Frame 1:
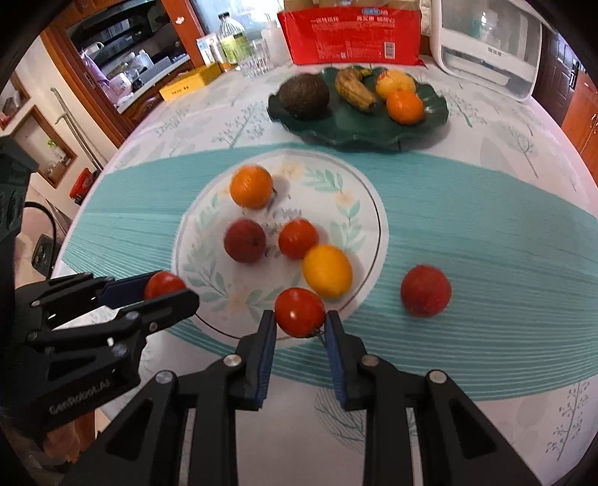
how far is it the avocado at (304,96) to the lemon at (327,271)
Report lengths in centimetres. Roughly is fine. approximately 20 centimetres
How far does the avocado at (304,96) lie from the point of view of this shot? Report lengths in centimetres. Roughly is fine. approximately 21 centimetres
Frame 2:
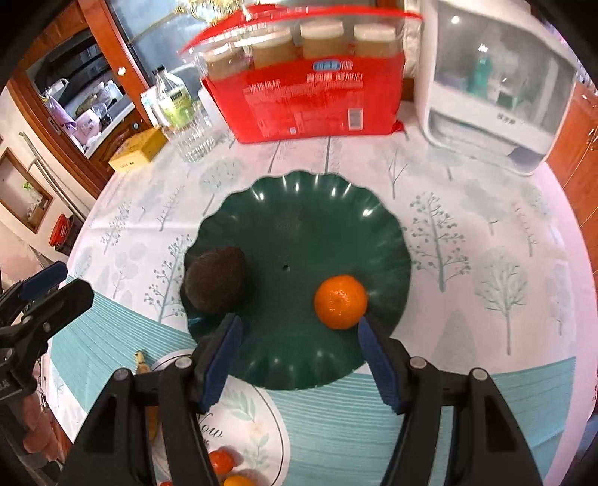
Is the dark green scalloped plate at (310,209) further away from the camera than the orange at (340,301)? yes
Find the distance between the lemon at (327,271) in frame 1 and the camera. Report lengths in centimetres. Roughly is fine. approximately 14 centimetres
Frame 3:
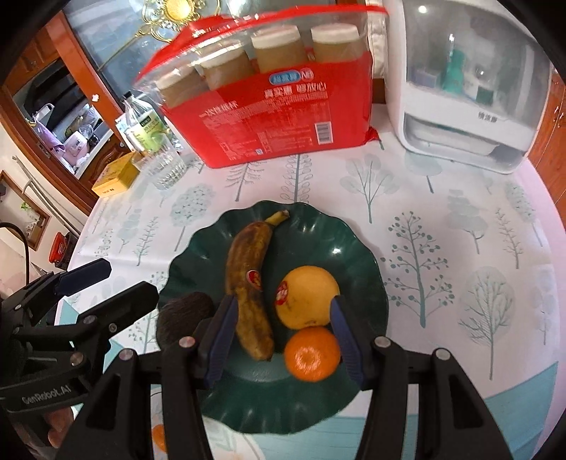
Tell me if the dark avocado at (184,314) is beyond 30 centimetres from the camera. no
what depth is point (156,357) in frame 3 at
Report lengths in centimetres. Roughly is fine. approximately 7 centimetres
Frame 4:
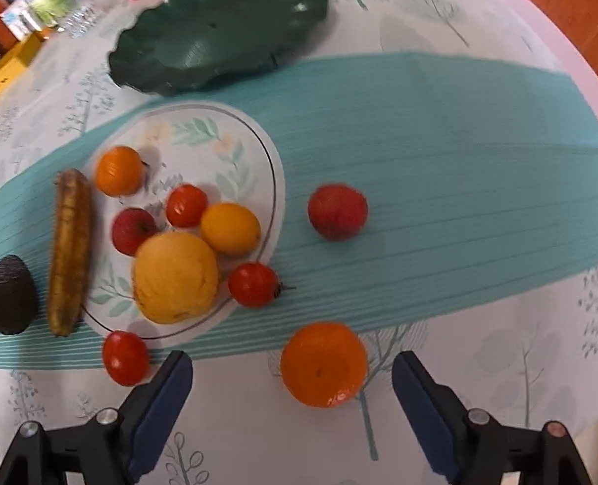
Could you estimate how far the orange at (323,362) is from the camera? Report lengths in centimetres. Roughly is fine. approximately 14 centimetres
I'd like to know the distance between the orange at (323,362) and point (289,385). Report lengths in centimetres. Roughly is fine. approximately 2 centimetres
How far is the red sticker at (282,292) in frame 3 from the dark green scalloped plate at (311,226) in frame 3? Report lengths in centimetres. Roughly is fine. approximately 9 centimetres
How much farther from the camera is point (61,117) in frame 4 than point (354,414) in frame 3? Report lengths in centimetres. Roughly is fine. 11 centimetres
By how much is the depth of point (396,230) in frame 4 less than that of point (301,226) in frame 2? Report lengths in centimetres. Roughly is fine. 7 centimetres
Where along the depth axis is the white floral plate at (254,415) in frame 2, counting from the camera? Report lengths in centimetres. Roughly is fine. approximately 18 centimetres
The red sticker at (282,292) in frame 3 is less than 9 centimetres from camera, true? no
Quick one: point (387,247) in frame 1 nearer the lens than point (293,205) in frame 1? yes
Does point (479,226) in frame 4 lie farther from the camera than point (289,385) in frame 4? yes
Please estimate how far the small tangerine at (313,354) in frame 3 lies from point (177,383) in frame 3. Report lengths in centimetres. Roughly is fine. approximately 12 centimetres
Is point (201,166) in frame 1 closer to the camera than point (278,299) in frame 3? no
